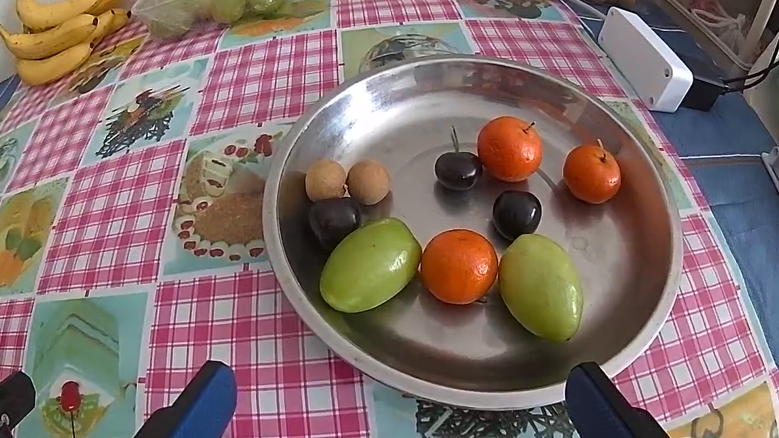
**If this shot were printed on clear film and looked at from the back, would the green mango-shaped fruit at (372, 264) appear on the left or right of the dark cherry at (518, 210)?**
right

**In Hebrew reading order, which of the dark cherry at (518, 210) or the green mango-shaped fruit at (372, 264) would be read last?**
the green mango-shaped fruit

